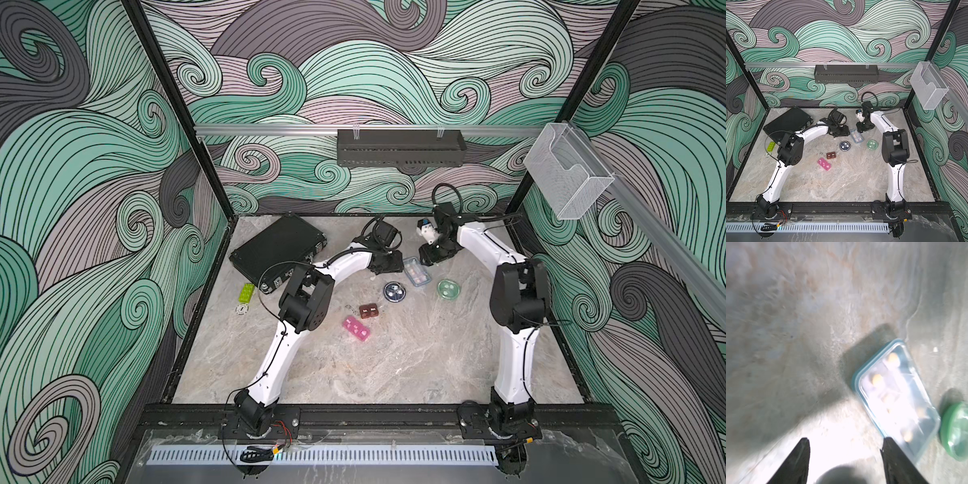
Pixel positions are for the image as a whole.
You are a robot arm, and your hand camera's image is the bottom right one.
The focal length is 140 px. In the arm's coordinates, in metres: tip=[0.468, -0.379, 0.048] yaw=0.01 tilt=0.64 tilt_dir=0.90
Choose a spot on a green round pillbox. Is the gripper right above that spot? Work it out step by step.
Green round pillbox: pixel (959, 428)
Spot straight below the gripper: (831, 423)
Gap right in the image ~ 0.183 m
Gap up in the image ~ -0.033 m
Image right, in the arm's axes = (cos(yaw), sin(yaw)) = (cos(0.01), sin(0.01)) = (1.000, 0.010)
Image up, in the arm's axes = (-sin(yaw), cos(yaw)) = (-0.010, 1.000)
Move = gap right * image right + gap up * image up = 0.183 * (1.000, 0.010) + (-0.033) * (-0.010, 1.000) = (0.183, -0.031) m
Target = tip + move = (0.468, -0.379) + (0.183, -0.031) = (0.651, -0.410) m
Length of the move = sqrt(0.183**2 + (-0.031)**2) = 0.186 m
Lined up (within 0.02 m)? 0.186 >= 0.02, so no
